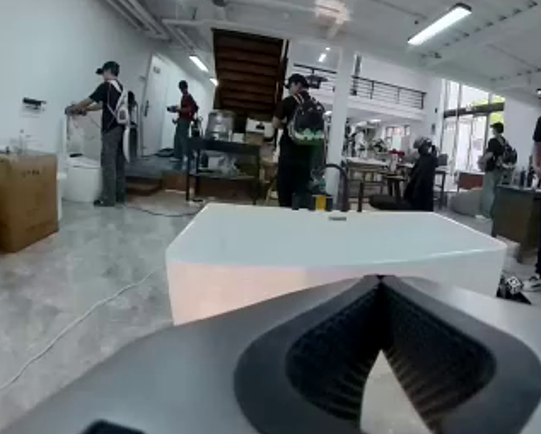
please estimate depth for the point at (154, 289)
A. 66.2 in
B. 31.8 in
A.
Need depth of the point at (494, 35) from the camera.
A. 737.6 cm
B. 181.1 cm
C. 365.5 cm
B.
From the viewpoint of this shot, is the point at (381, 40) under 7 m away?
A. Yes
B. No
A.
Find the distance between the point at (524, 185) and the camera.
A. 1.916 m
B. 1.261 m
A.
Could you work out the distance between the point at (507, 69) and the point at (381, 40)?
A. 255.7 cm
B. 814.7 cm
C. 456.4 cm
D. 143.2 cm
A.
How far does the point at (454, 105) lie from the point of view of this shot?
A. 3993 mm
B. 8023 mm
A.
